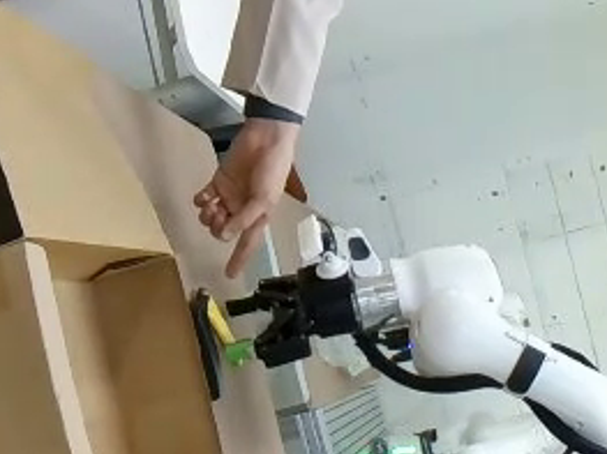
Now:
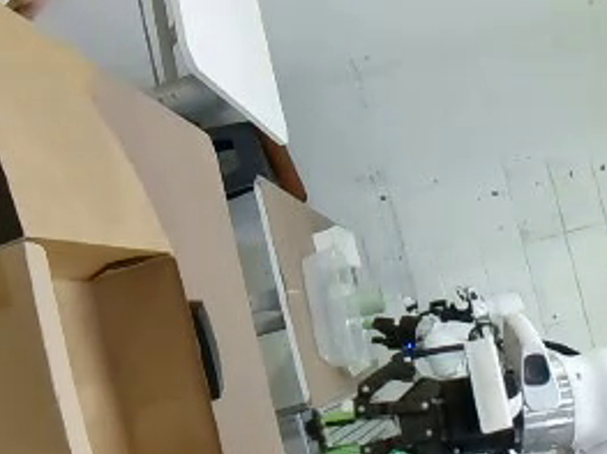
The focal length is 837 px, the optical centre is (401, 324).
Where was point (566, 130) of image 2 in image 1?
[566, 130]
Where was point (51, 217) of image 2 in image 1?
[51, 218]
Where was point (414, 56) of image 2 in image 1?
[414, 57]
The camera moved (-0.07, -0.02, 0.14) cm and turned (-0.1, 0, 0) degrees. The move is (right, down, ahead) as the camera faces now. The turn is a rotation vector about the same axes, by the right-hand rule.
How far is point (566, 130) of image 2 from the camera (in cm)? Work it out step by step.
Match in image 1: (566, 130)
Lens distortion: too large to triangulate
Depth ≈ 336.6 cm
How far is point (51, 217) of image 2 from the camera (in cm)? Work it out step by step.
Match in image 1: (51, 218)
Lens distortion: too large to triangulate
Depth ≈ 50.0 cm
